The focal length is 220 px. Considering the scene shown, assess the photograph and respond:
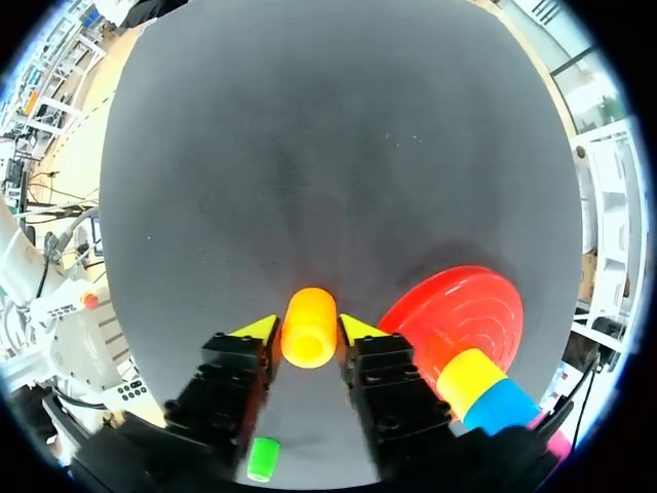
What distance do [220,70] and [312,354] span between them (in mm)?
220

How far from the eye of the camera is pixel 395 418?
4.4cm

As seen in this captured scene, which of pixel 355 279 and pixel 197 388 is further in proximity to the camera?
pixel 355 279

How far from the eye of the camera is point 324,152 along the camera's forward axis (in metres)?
0.134

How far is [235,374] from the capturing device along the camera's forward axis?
6.5 centimetres

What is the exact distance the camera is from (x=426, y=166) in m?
0.132

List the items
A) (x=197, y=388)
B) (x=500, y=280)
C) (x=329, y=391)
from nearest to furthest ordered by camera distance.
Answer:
(x=197, y=388), (x=500, y=280), (x=329, y=391)

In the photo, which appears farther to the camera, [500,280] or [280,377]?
[280,377]

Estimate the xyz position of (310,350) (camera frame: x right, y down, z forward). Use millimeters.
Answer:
(-3, 49, 87)

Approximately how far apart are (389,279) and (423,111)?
12.9 centimetres

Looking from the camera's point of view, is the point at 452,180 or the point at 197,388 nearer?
the point at 197,388

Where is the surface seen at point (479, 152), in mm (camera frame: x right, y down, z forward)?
(133, -71, 129)

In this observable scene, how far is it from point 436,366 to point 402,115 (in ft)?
0.598

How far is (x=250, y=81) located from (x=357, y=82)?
83mm

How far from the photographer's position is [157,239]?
142mm

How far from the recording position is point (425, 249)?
5.33 inches

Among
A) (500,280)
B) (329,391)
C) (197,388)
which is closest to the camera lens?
(197,388)

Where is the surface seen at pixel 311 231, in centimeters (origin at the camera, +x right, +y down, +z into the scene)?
(-0.3, -0.5, 13.7)

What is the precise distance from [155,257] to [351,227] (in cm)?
15.6

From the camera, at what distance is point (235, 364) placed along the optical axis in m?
0.068

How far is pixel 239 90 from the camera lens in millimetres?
133

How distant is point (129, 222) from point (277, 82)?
0.174 m

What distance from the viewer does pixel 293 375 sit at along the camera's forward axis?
0.471ft
